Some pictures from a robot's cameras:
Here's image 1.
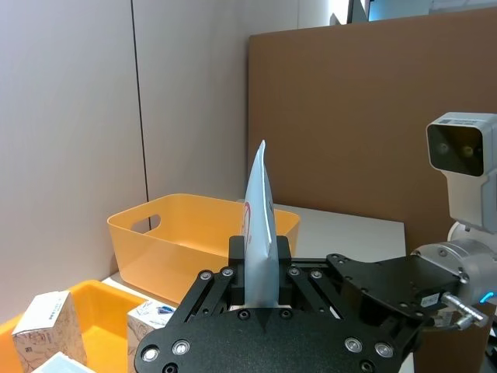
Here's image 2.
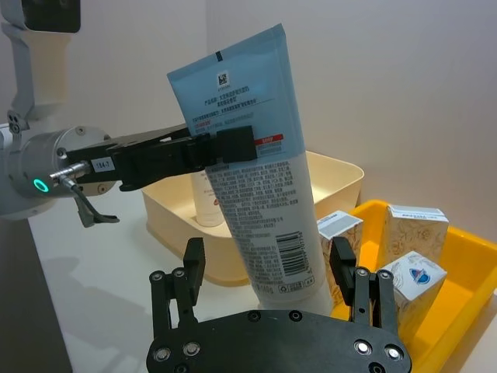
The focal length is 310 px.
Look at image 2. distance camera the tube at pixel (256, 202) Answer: Close to 0.177 m.
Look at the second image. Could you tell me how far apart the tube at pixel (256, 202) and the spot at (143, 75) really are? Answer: The distance is about 0.703 m.
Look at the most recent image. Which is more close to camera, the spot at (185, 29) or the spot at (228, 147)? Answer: Should be the spot at (228, 147).
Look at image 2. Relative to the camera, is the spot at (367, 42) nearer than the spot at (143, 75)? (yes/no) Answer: Yes
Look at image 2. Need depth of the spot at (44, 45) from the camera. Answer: 0.217 m or so.
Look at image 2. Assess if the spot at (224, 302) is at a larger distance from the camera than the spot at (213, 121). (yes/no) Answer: Yes
